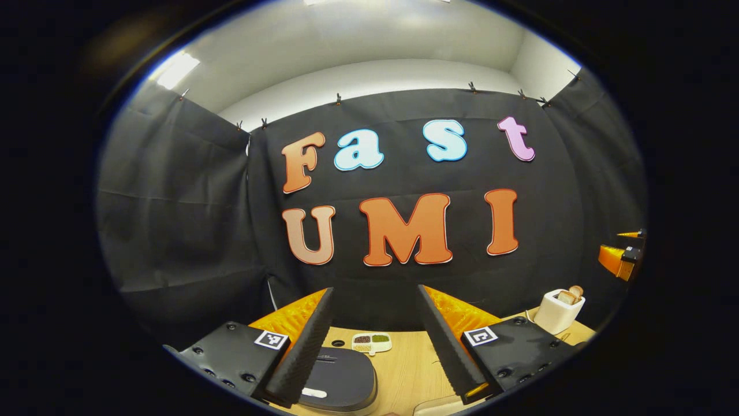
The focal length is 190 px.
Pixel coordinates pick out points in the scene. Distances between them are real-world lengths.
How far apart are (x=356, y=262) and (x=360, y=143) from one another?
634 mm

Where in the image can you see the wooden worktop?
[403, 370]

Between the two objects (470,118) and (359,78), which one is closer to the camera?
(470,118)

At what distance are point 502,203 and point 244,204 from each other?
1.368 m

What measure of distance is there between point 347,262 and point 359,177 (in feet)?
1.450

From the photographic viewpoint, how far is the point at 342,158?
0.861 metres

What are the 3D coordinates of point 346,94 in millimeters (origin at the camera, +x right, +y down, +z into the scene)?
(-170, -938, 1081)

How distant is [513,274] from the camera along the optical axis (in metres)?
0.594

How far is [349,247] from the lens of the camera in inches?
31.34

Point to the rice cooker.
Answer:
(339,378)

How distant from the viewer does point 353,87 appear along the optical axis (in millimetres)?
1091

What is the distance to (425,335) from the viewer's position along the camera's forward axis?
0.575 metres

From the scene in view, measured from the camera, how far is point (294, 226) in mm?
899

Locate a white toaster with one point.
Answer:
(558, 312)

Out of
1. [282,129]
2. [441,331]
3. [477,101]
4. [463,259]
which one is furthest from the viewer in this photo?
[282,129]

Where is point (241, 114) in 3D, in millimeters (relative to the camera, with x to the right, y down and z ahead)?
(-1184, -991, 1174)

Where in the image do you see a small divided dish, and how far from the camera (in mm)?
(372, 342), 542 mm

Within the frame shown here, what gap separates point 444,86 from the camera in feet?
3.188

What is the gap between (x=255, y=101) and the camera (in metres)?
1.194

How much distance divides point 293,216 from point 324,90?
1.095m

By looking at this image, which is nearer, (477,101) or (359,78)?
(477,101)
